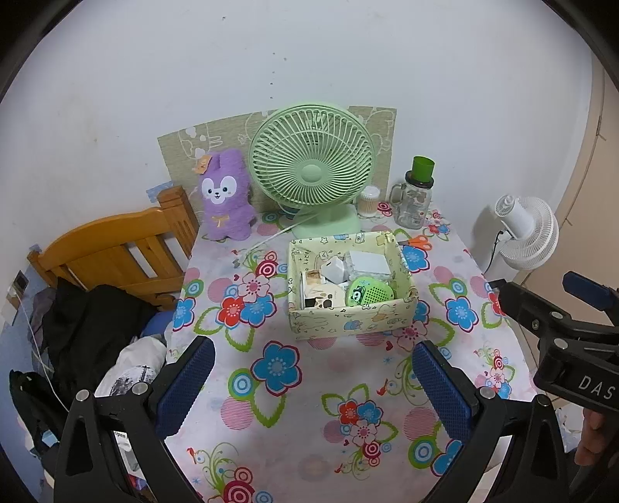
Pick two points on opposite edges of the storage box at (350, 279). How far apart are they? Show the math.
Physical size: about 17.9 cm
Edges: (346, 234), (356, 334)
Apparent size = sqrt((356 - 346)^2 + (334 - 234)^2) = 100 px
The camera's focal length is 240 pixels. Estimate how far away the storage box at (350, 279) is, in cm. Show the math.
Depth = focal length * physical size / apparent size = 240 * 17.9 / 100 = 43.0 cm
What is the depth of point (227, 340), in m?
0.405
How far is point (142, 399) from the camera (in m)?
0.058
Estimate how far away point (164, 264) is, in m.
0.693
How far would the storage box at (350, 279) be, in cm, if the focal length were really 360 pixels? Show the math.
Depth = focal length * physical size / apparent size = 360 * 17.9 / 100 = 64.4 cm
